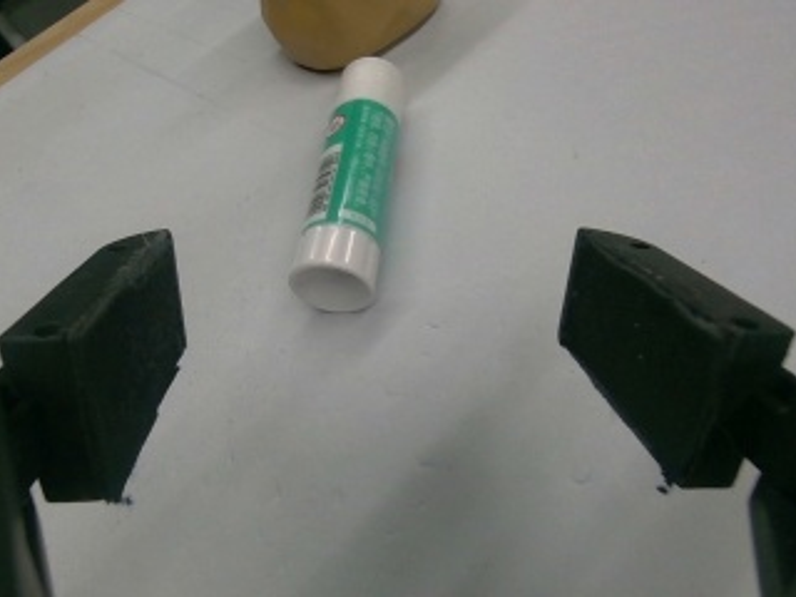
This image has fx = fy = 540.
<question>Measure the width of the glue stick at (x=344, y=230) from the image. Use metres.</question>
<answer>0.023 meters</answer>
